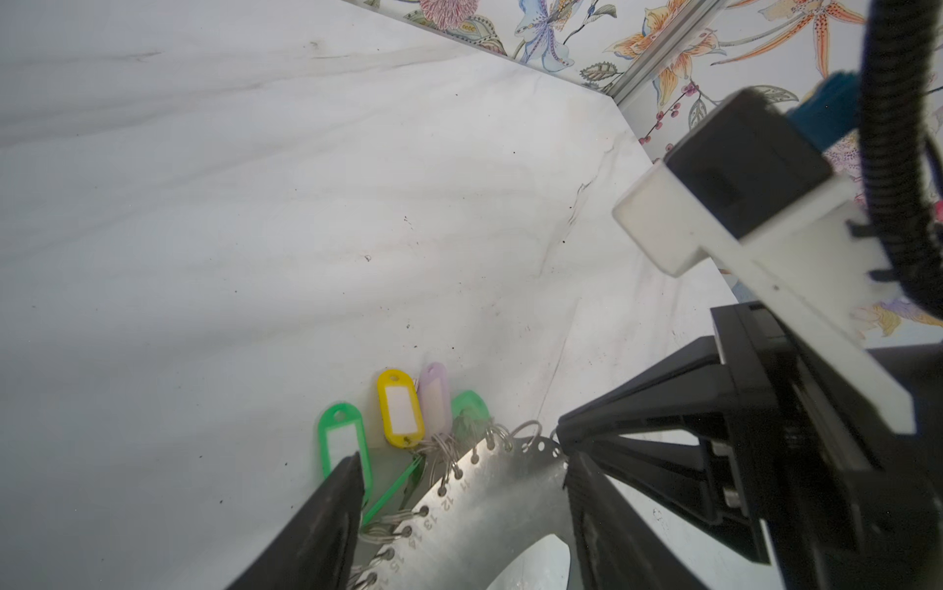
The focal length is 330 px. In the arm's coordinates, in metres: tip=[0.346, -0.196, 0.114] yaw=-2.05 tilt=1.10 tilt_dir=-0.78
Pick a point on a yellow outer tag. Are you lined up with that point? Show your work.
Yellow outer tag: at (404, 428)
Where the gripper would land if it went straight down: (362, 491)
Error right in the picture ≈ 0.016 m
Error up in the picture ≈ 0.028 m
Picture right, in the arm's axes = (cos(yaw), sin(yaw)) = (cos(-2.05), sin(-2.05)) = (-0.461, -0.887)
Picture up, in the arm's axes = (-sin(yaw), cos(yaw)) = (0.887, -0.461)
Move = error right × picture right + error up × picture up = 0.016 × (-0.461, -0.887) + 0.028 × (0.887, -0.461) = (0.017, -0.027) m
Target = tip + move = (0.346, -0.196) + (0.017, -0.027) = (0.363, -0.223) m
Distance to move = √(0.017² + (-0.027)²) = 0.032 m
Lined up (within 0.02 m)? 0.032 ≥ 0.02, so no
